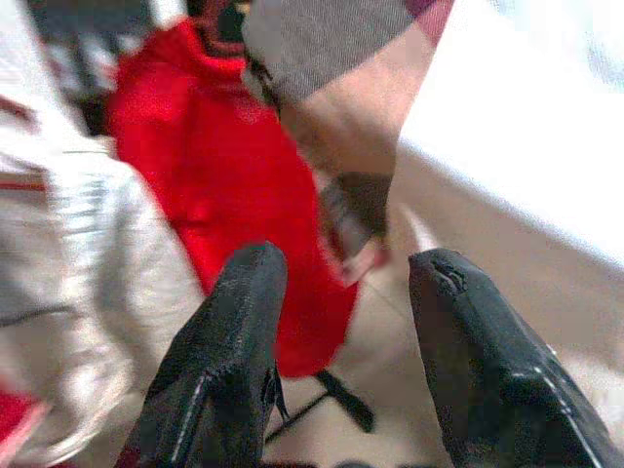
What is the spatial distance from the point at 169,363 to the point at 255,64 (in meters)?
0.146

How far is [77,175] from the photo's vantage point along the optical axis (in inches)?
12.38

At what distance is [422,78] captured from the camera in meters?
0.145

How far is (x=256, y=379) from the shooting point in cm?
6.9

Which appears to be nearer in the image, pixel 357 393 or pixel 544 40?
pixel 544 40

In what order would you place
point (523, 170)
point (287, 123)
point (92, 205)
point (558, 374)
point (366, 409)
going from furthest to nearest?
point (366, 409), point (92, 205), point (287, 123), point (523, 170), point (558, 374)

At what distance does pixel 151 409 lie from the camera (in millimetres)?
58

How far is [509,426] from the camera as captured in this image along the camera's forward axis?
6.1 cm

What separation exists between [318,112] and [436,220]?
0.067 meters

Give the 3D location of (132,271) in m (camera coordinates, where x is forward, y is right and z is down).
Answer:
(0.403, -0.186, 0.039)

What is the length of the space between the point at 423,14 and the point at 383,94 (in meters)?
0.030

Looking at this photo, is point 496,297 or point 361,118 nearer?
point 496,297

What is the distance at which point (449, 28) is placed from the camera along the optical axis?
142mm

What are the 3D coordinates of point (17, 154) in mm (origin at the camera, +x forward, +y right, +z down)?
(309, -233, -61)

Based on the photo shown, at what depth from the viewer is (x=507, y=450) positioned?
0.202ft

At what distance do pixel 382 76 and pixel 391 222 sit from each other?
6.8 centimetres

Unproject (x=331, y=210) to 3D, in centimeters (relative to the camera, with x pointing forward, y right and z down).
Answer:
(20.6, 0.9, -1.2)

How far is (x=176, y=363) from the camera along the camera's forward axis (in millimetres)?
63

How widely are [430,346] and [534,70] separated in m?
0.108

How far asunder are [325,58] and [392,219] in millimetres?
78

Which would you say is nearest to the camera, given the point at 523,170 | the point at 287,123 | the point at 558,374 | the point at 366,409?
the point at 558,374

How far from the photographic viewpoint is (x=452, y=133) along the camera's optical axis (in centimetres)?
14.1

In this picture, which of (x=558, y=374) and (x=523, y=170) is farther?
(x=523, y=170)
